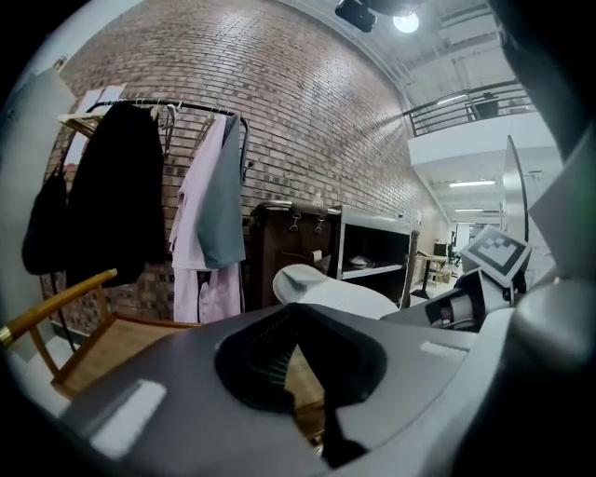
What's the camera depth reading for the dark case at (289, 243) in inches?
Roughly 20.1 inches.
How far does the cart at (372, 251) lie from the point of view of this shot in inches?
The camera is 46.2 inches from the cart at (372, 251).
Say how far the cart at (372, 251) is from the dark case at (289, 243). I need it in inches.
38.3 inches or so.
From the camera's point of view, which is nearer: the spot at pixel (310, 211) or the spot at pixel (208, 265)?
That's the spot at pixel (208, 265).
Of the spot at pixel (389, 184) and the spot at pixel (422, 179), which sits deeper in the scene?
That would be the spot at pixel (422, 179).
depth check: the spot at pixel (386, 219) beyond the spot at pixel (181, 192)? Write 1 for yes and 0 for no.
1
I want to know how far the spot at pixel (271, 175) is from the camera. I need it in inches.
34.4 inches or so.
